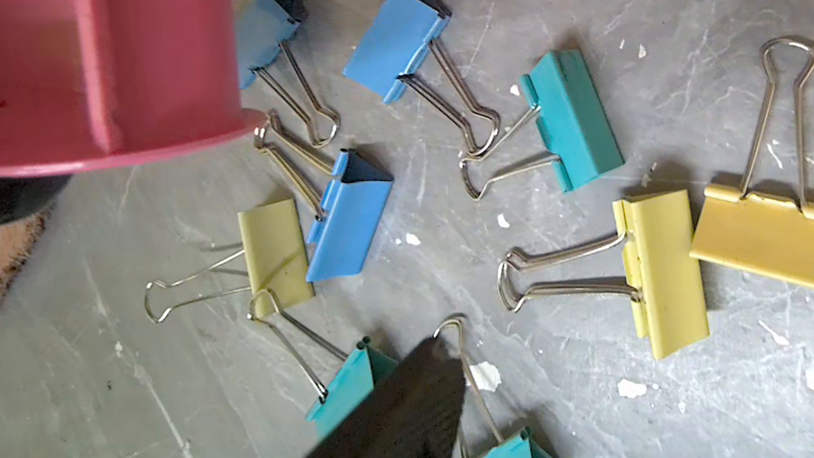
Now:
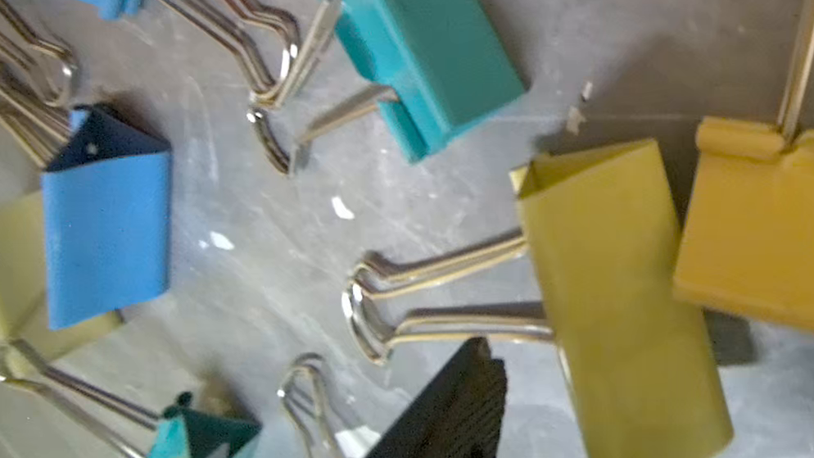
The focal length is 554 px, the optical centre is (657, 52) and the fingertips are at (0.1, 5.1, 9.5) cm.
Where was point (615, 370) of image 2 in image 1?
[663, 287]
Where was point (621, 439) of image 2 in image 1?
[662, 318]
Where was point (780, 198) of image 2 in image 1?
[737, 216]
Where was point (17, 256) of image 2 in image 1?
[272, 238]
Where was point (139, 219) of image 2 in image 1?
[366, 220]
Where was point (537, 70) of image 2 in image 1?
[630, 154]
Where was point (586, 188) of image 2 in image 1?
[657, 204]
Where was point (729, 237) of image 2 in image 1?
[715, 231]
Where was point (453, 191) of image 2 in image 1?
[573, 214]
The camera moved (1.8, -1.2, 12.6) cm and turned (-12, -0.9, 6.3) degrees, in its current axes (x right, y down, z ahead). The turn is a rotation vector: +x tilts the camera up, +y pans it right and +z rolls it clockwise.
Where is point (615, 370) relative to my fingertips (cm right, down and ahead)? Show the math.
In image 1: (663, 287)
Lens distortion: small
With the camera's turn undone = (663, 287) rotated by (12, 0.9, -6.3) degrees = (689, 157)
Parallax in y = 157 − 370 = -213 px
Pixels from centre = 157 − 52 = 105 px
Depth = (focal length × move down − pixels from centre × move ahead) ÷ parallax = (554 × (-1.2) − 105 × 12.6) ÷ (-213) = (-664.8 − 1323) ÷ (-213) = -1987.8 ÷ (-213) = 9.3 cm
Right of the camera ≈ -0.7 cm
Down from the camera ≈ 5.0 cm
Offset = (right, down, depth) − fingertips = (-0.7, 5.0, 9.3) − (0.1, 5.1, 9.5) = (-0.8, -0.1, -0.2) cm
Would closing now pinch that exact spot? yes
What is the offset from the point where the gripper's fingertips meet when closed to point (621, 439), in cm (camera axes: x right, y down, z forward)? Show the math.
In image 1: (662, 318)
Lens distortion: small
With the camera's turn undone = (662, 318) rotated by (12, 0.9, -6.3) degrees = (691, 184)
Parallax in y = 184 − 439 = -255 px
Pixels from centre = 184 − 52 = 132 px
Depth = (focal length × move down − pixels from centre × move ahead) ÷ parallax = (554 × (-1.2) − 132 × 12.6) ÷ (-255) = (-664.8 − 1663.2) ÷ (-255) = -2328 ÷ (-255) = 9.1 cm
Right of the camera ≈ -0.6 cm
Down from the camera ≈ 5.9 cm
Offset = (right, down, depth) − fingertips = (-0.6, 5.9, 9.1) − (0.1, 5.1, 9.5) = (-0.7, 0.8, -0.4) cm
Would closing now pinch that exact spot? yes
